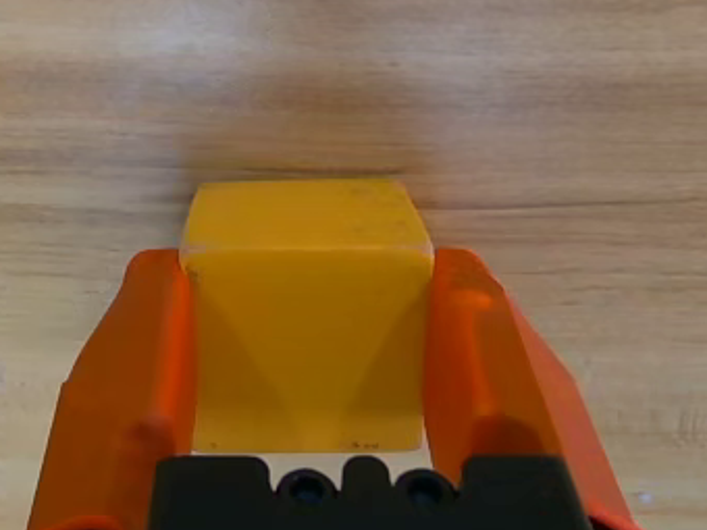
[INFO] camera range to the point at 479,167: 16 centimetres
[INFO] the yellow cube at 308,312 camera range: 13 centimetres
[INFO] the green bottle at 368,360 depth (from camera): No green bottle visible
